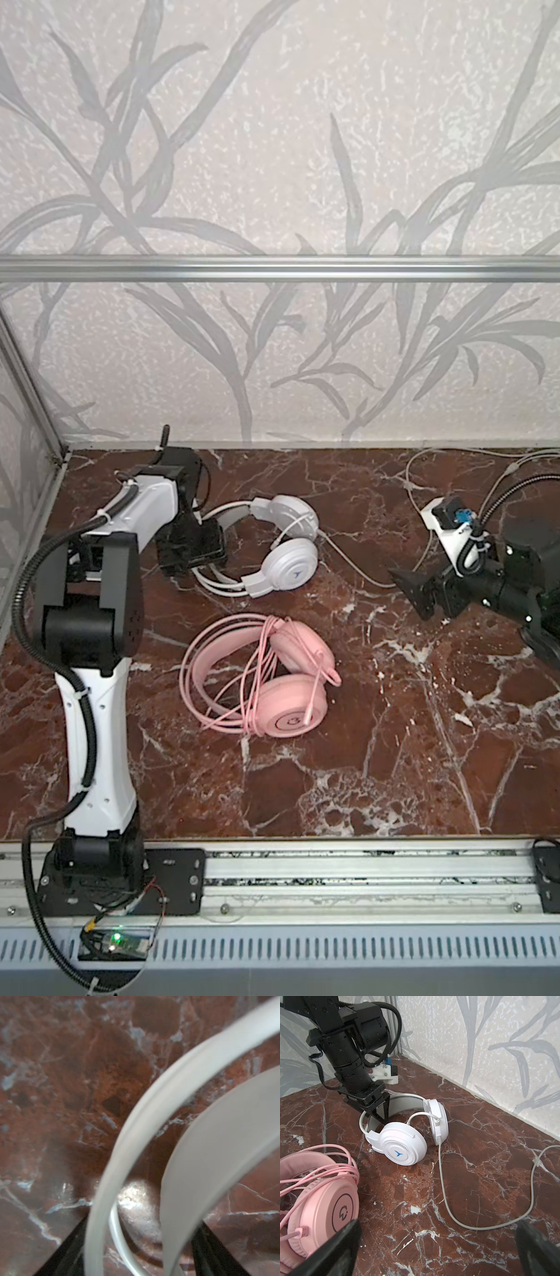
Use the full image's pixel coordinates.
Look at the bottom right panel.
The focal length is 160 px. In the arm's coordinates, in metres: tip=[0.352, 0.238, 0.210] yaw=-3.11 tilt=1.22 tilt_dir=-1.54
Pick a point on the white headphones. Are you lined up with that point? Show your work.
White headphones: pixel (402, 1146)
Going straight down, the gripper lands at: (433, 1268)
Error right in the picture ≈ -0.059 m
Error up in the picture ≈ 0.162 m
Picture right, in the arm's axes = (cos(yaw), sin(yaw)) = (cos(-3.11), sin(-3.11)) = (-1.000, -0.032)
Picture up, in the arm's axes = (-sin(yaw), cos(yaw)) = (0.032, -1.000)
Move = error right × picture right + error up × picture up = -0.059 × (-1.000, -0.032) + 0.162 × (0.032, -1.000) = (0.064, -0.160) m
New position = tip + move = (0.352, 0.238) + (0.064, -0.160) = (0.416, 0.078) m
Length of the move = √(0.064² + (-0.160)²) = 0.172 m
Lined up (within 0.02 m)? 0.172 ≥ 0.02, so no
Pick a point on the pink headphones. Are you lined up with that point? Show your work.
Pink headphones: pixel (290, 1214)
Going straight down, the gripper lands at: (433, 1268)
Error right in the picture ≈ -0.170 m
Error up in the picture ≈ 0.038 m
Picture right, in the arm's axes = (cos(yaw), sin(yaw)) = (cos(-3.11), sin(-3.11)) = (-1.000, -0.032)
Picture up, in the arm's axes = (-sin(yaw), cos(yaw)) = (0.032, -1.000)
Move = error right × picture right + error up × picture up = -0.170 × (-1.000, -0.032) + 0.038 × (0.032, -1.000) = (0.171, -0.033) m
New position = tip + move = (0.352, 0.238) + (0.171, -0.033) = (0.523, 0.205) m
Length of the move = √(0.171² + (-0.033)²) = 0.174 m
Lined up (within 0.02 m)? 0.174 ≥ 0.02, so no
